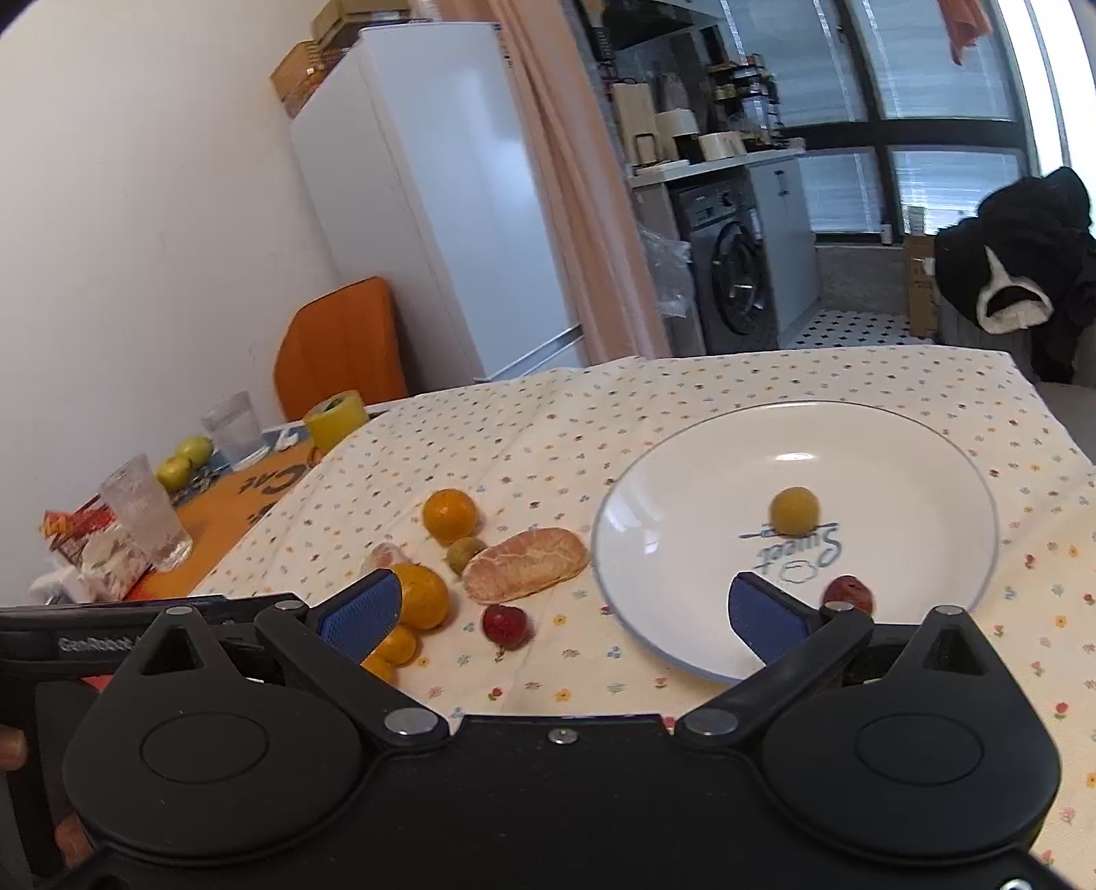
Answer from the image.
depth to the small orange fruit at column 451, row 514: 33.7 cm.
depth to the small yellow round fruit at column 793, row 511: 24.5 cm.
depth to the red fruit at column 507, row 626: 24.5 cm.
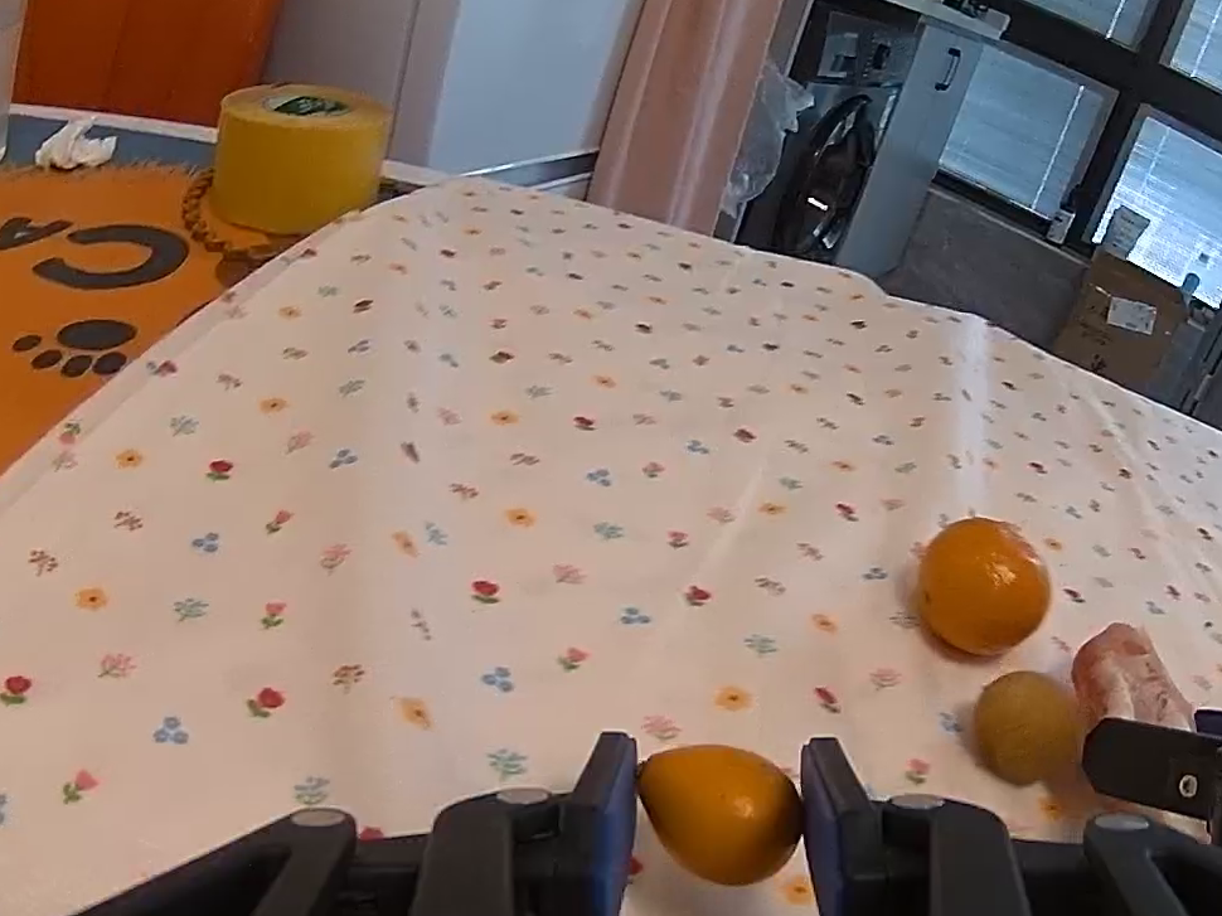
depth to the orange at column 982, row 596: 24.7 cm.
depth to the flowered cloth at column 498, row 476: 25.9 cm.
